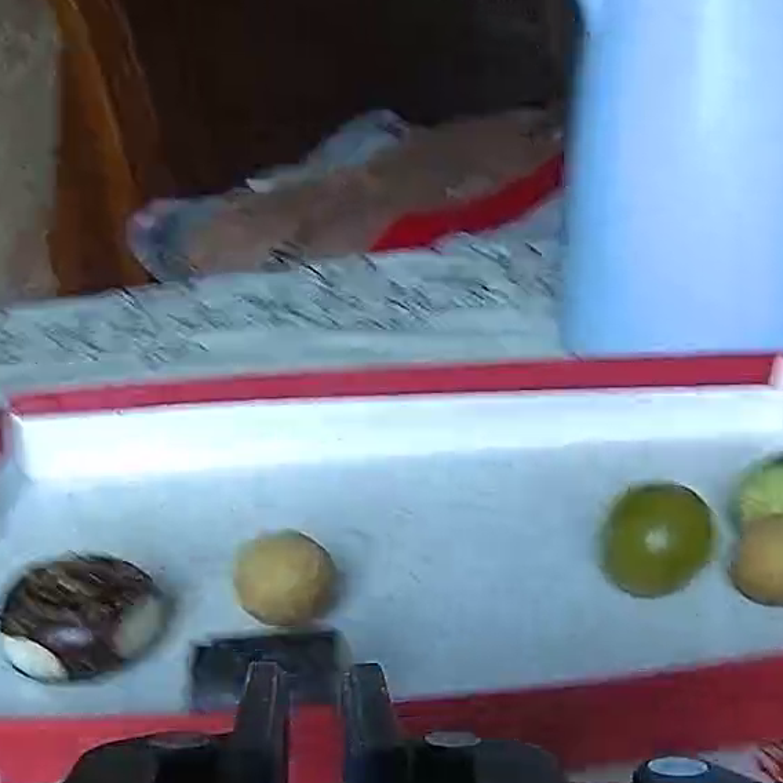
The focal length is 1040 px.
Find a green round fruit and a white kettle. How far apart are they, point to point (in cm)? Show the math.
Green round fruit: at (654, 542), depth ≈ 28.4 cm
White kettle: at (716, 193), depth ≈ 43.1 cm
Offset in the image plane ≈ 16.4 cm
Depth offset = 43.1 - 28.4 = 14.7 cm
Straight-line distance = √(offset in the image plane² + depth offset²) = √(16.4² + 14.7²) = 22.0 cm
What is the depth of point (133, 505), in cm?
36.8
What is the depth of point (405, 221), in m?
1.27
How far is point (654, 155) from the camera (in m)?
0.44
